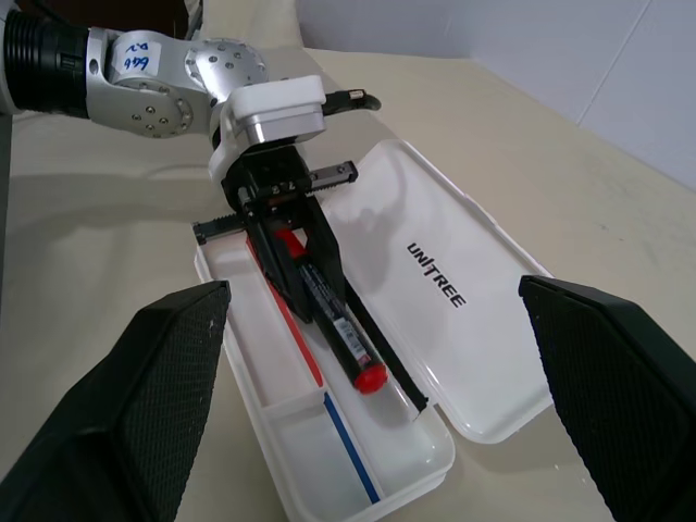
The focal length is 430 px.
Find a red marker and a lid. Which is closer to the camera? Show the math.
Red marker: pixel (365, 370), depth: about 19.6 cm
Lid: pixel (433, 266), depth: about 28.1 cm
Depths: 19.6 < 28.1
Closer to the camera: red marker
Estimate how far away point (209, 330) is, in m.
0.09
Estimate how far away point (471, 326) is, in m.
0.26
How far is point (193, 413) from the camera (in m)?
0.08
